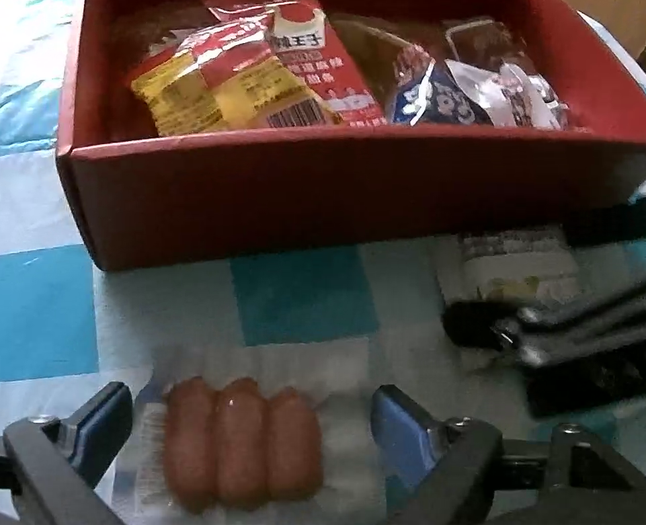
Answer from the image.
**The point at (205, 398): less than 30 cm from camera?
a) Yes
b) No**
a)

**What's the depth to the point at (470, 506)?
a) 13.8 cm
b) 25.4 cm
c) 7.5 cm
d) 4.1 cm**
c)

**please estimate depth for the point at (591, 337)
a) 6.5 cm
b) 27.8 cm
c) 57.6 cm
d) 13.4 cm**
d)

